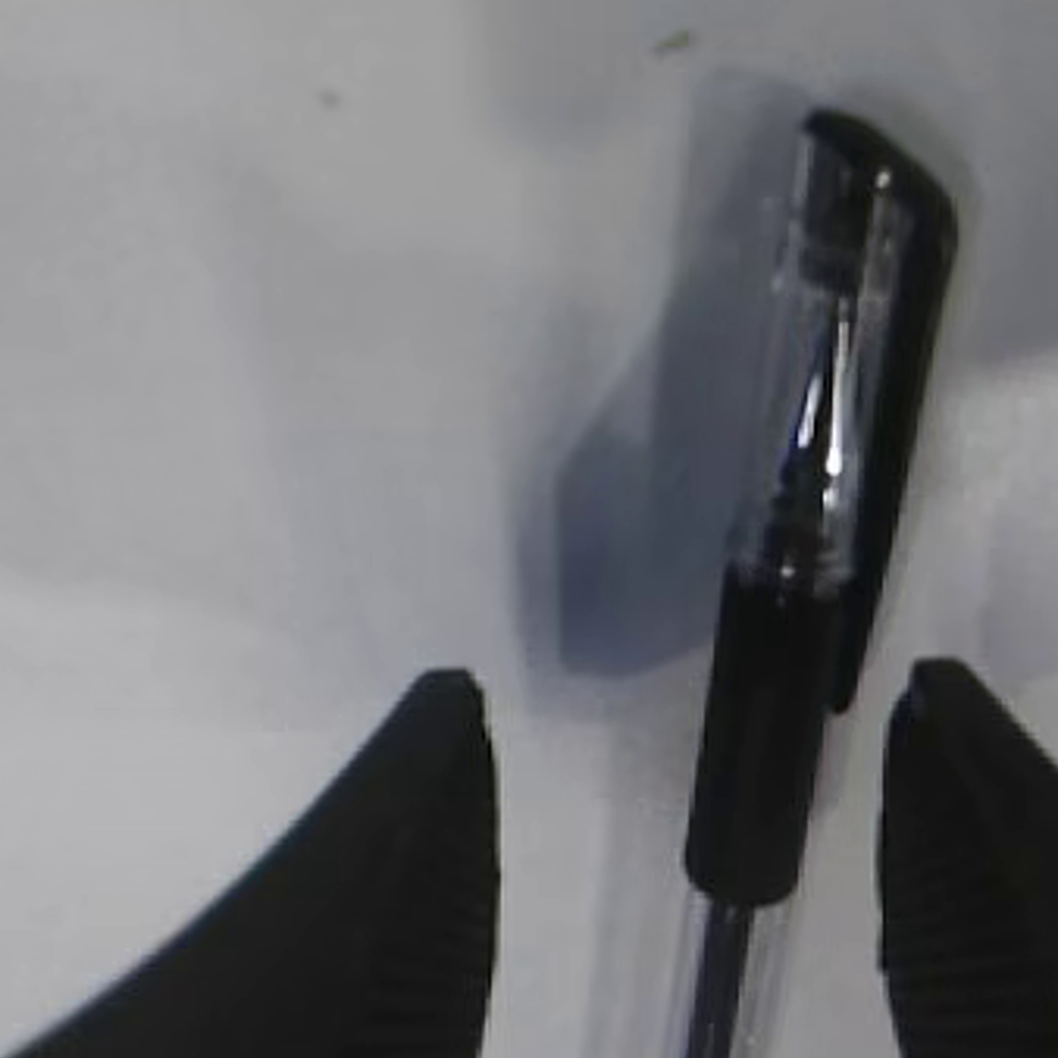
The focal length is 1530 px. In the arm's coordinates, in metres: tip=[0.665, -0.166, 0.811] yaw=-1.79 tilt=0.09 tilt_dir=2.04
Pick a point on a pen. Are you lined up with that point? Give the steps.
Pen: pixel (865, 245)
Where the gripper would land: (687, 614)
Error right in the picture ≈ 0.013 m
Error up in the picture ≈ 0.037 m
Picture right, in the arm's axes = (cos(yaw), sin(yaw)) = (cos(-1.79), sin(-1.79)) = (-0.217, -0.976)
Picture up, in the arm's axes = (-sin(yaw), cos(yaw)) = (0.976, -0.217)
Move = error right × picture right + error up × picture up = 0.013 × (-0.217, -0.976) + 0.037 × (0.976, -0.217) = (0.033, -0.021) m
Target = tip + move = (0.665, -0.166) + (0.033, -0.021) = (0.698, -0.187) m
Length of the move = √(0.033² + (-0.021)²) = 0.039 m
Lined up (within 0.02 m)? 0.039 ≥ 0.02, so no
